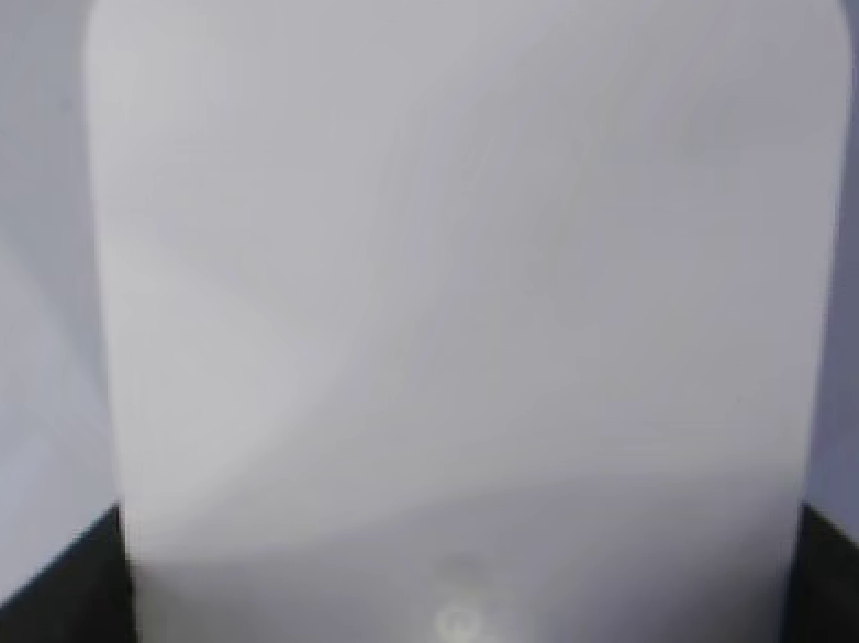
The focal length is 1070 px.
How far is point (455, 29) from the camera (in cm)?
8.4
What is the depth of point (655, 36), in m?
0.083
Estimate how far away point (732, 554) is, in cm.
9.7
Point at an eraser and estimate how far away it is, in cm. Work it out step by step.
Position in the image: (471, 301)
Edge pixels: (110, 384), (816, 384)
Span in the image = 816 - 110 = 706 px
Physical span: about 6.0 cm
Depth = focal length * physical span / span in the image = 1070 * 6.0 / 706 = 9.1 cm
